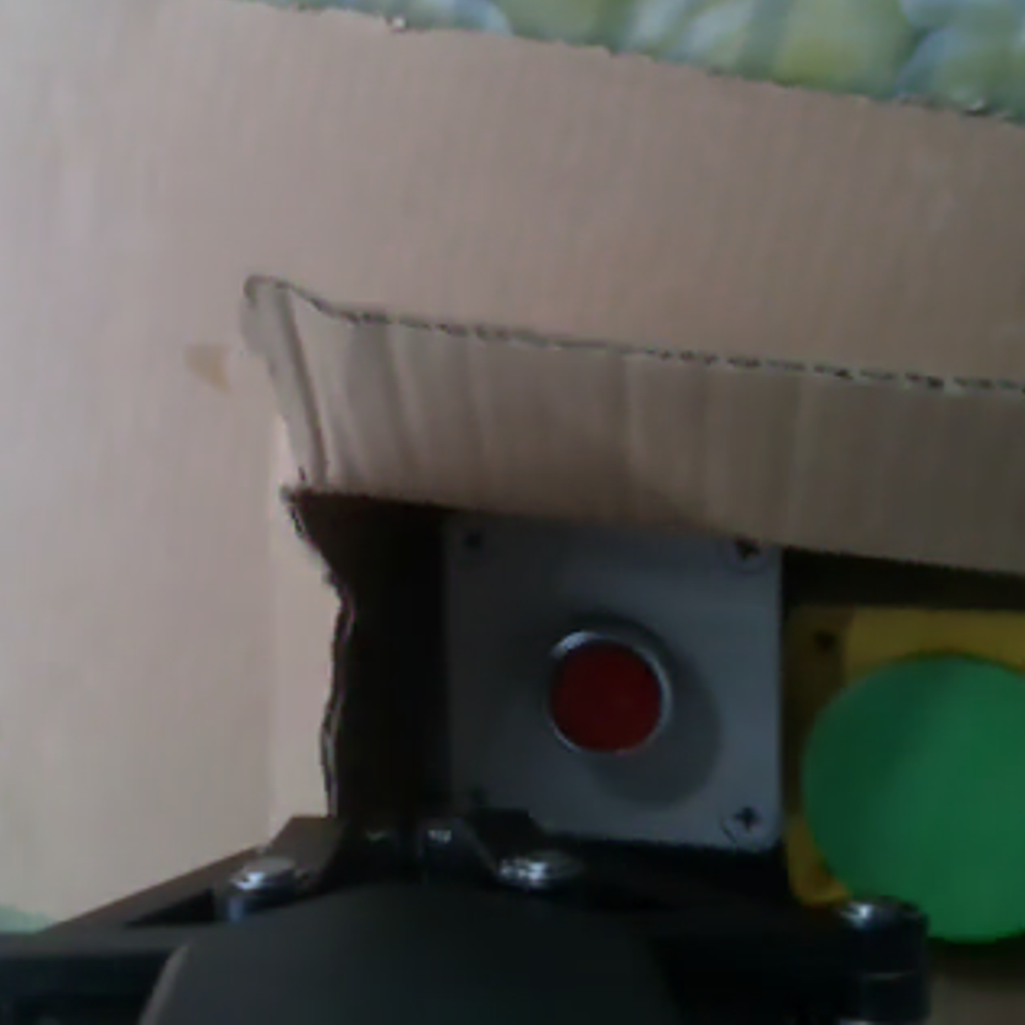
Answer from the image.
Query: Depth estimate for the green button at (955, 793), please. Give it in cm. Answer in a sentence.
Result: From the viewpoint of this photo, the green button at (955, 793) is 29.1 cm away.
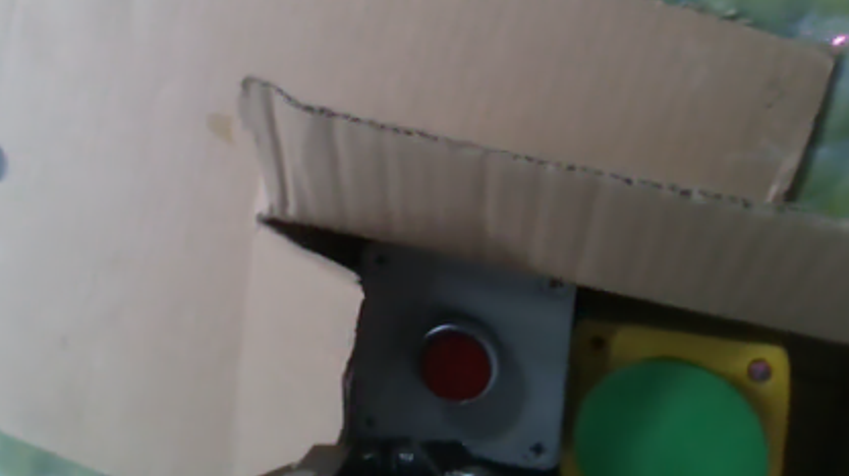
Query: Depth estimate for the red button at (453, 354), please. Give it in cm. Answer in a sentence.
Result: From the viewpoint of this photo, the red button at (453, 354) is 28.7 cm away.
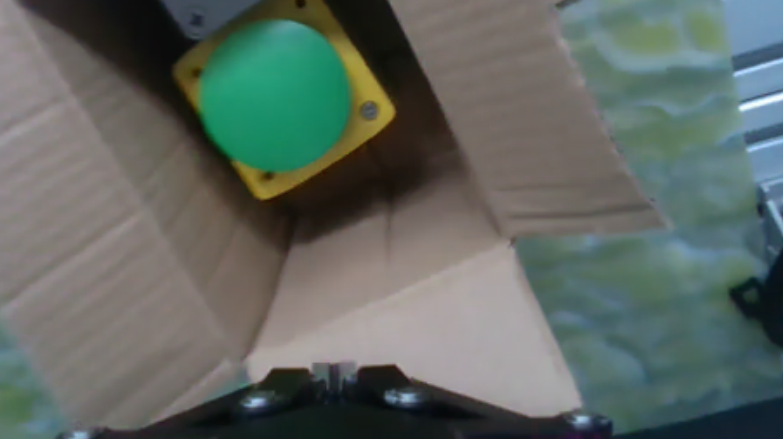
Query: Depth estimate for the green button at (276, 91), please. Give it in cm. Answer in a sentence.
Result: From the viewpoint of this photo, the green button at (276, 91) is 30.0 cm away.
